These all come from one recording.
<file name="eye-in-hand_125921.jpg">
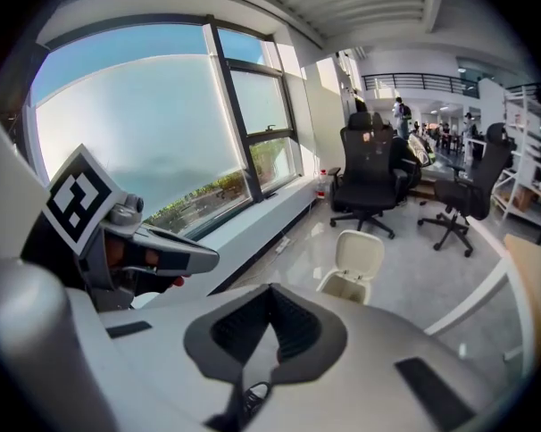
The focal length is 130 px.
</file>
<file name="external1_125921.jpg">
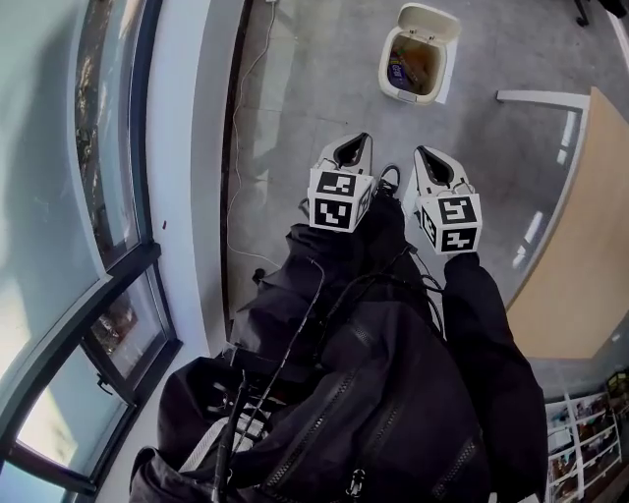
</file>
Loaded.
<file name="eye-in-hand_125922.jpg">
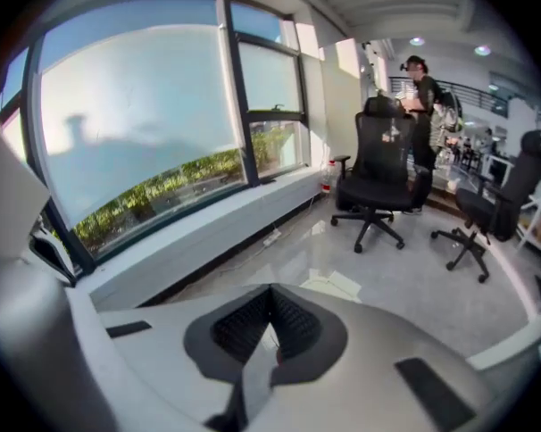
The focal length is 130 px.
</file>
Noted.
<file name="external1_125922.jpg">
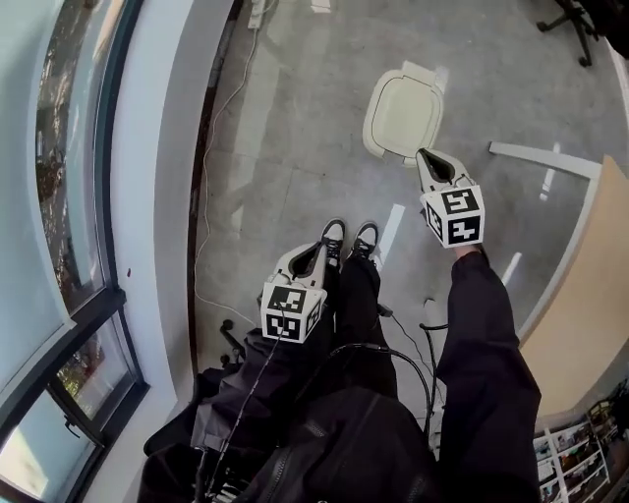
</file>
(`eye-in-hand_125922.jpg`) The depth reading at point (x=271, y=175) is 141.9 centimeters.
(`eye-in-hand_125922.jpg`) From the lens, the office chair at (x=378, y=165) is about 88.7 centimeters away.
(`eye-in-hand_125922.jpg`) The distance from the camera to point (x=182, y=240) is 75.3 centimeters.
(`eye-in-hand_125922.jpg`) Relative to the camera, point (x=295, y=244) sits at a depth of 107.4 centimeters.
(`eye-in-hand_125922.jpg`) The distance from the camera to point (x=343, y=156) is 88.9 centimeters.
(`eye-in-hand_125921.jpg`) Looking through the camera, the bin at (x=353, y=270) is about 50.5 centimeters away.
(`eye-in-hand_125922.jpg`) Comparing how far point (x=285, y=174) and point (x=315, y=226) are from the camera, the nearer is point (x=315, y=226).
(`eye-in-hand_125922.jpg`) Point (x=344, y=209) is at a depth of 135.6 centimeters.
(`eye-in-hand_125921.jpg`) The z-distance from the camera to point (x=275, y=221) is 130.4 centimeters.
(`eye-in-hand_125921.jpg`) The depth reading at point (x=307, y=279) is 94.3 centimeters.
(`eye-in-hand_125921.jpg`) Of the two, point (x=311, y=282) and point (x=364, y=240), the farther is point (x=311, y=282).
